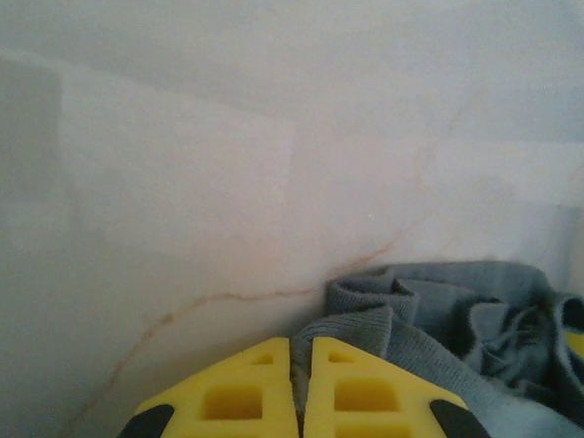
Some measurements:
### Quick check: how far is point column 313, row 102 from point column 77, row 178 (cm)?
5.2

### Find the distance between the grey t-shirt located at column 446, row 320 and point column 406, row 156. I need it in cm.
6.1

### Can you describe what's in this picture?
A crumpled grey-blue cloth lies on a pale surface with a brownish vein-like line, with yellow gripper fingers at the bottom edge and a bit of something yellow at the right.

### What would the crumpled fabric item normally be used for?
It looks like a garment or cloth, so it'd normally be worn or used for wiping.

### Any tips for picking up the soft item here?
Pinch a raised fold and lift slowly.

### Which one is more in the foreground, point column 298, row 282 or the grey t-shirt located at column 446, row 320?
point column 298, row 282

